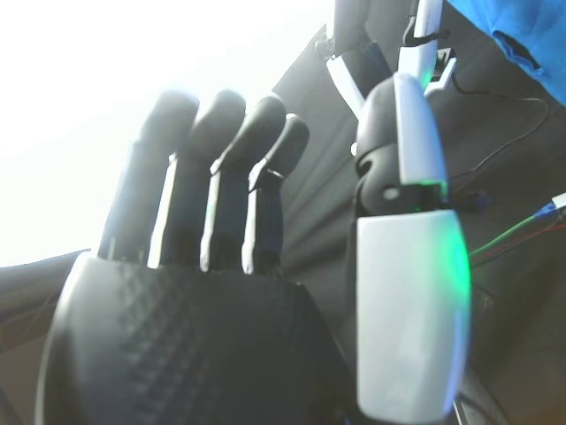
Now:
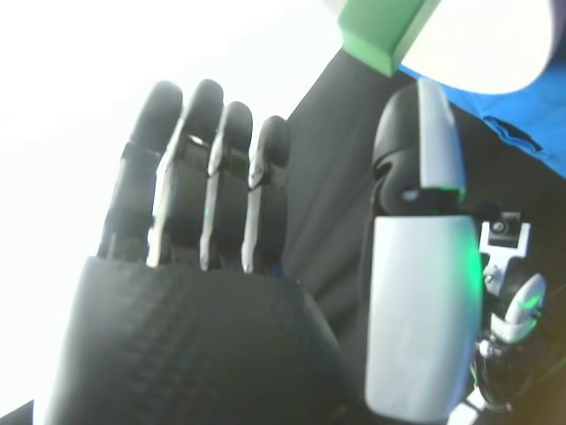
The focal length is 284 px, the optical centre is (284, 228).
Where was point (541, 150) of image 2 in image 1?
[538, 69]
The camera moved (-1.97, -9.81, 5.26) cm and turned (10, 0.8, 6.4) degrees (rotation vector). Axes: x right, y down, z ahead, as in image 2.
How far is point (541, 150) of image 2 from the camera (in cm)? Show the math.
Same point in image 1: (538, 69)
Lens distortion: too large to triangulate
Depth ≈ 39.1 cm
